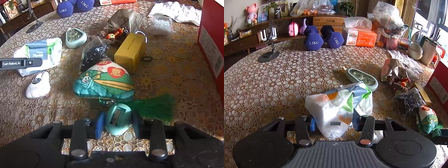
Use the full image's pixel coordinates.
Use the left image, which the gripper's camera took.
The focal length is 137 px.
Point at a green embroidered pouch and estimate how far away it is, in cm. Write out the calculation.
Pixel: (103, 83)
Edge pixels: (78, 77), (133, 83)
Size in the image = sqrt((133 - 78)^2 + (83 - 77)^2) = 55 px
Physical size: about 7.3 cm
Distance = focal length * physical size / size in the image = 137 * 7.3 / 55 = 18.2 cm
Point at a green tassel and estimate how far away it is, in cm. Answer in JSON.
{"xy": [154, 105], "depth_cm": 17.7}
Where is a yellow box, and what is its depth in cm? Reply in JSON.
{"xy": [131, 50], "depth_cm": 20.3}
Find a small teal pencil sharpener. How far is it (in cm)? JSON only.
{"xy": [117, 119], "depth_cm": 12.6}
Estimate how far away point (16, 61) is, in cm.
18.0
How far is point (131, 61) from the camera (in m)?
0.196
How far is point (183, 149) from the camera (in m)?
0.055
